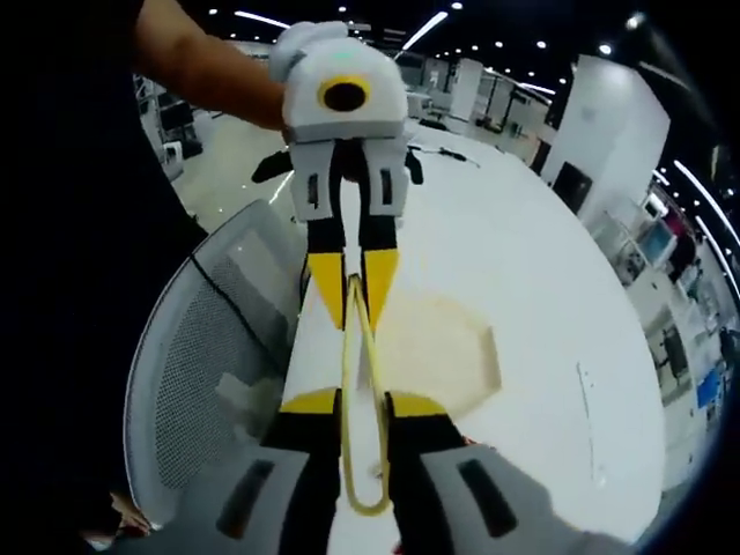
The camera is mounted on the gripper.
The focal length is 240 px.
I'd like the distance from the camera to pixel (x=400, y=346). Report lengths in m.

around 0.358m

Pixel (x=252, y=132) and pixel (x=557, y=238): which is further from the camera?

pixel (x=252, y=132)

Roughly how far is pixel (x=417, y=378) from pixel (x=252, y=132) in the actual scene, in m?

around 4.588m

